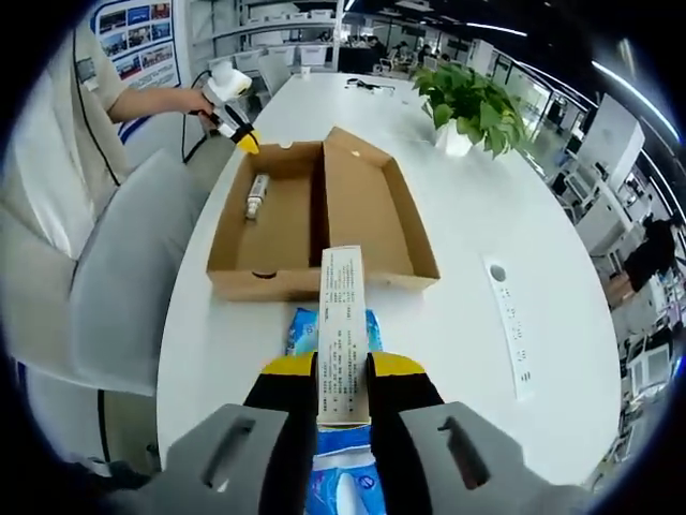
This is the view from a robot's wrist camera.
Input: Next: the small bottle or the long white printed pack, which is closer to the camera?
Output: the long white printed pack
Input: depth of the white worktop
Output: 408 millimeters
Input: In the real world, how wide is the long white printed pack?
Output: 27 millimeters
